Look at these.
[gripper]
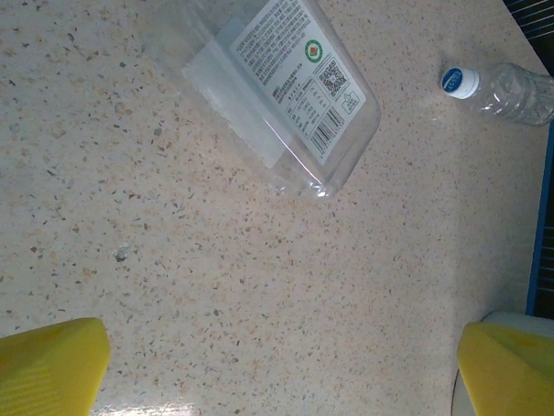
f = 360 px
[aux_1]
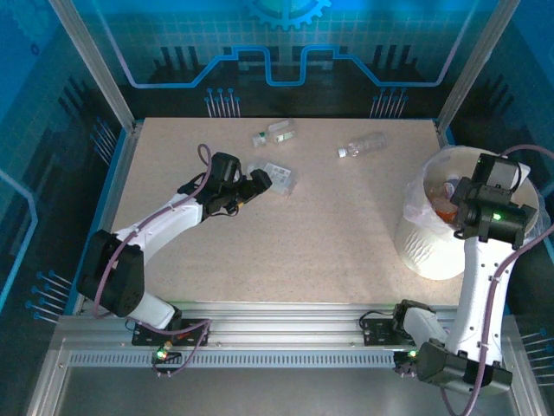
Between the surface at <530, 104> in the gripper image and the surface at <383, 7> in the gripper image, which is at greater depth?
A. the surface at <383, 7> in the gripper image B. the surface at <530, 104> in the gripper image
B
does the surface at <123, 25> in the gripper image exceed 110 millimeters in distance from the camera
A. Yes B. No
A
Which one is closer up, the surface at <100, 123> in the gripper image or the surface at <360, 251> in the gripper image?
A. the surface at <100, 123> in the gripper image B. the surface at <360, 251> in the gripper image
A
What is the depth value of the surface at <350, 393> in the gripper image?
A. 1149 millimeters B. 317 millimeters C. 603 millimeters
B
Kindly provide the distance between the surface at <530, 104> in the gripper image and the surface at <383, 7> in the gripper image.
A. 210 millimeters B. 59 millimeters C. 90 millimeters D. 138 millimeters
A
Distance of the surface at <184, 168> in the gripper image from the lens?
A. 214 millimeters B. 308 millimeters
A
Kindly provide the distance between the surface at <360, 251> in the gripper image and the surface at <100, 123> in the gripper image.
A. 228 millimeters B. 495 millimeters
A
